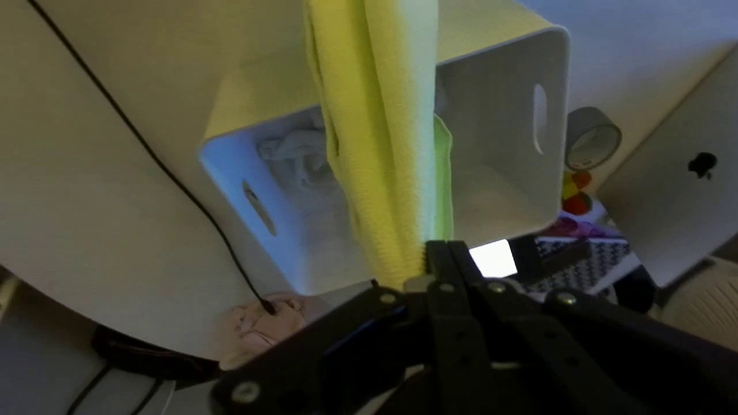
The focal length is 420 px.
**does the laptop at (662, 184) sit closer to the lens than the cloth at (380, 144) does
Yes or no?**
No

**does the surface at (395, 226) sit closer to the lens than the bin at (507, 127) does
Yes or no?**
Yes

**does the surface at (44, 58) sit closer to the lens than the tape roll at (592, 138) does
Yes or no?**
Yes

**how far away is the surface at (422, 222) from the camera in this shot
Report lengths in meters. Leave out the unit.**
0.172

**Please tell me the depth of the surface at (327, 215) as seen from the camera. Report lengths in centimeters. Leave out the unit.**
69.9

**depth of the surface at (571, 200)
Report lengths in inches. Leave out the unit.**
30.3

